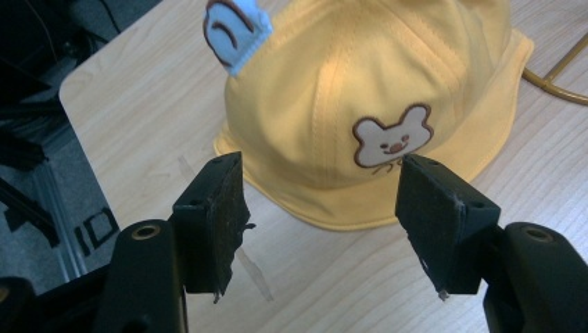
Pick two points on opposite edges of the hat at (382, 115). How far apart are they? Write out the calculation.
Actual span ~ 20.5 cm
Edge pixels: (226, 115), (513, 115)
Span in pixels = 513 - 226 = 287 px
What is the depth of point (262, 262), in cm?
23.3
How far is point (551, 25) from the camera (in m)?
0.237
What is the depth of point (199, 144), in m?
0.280
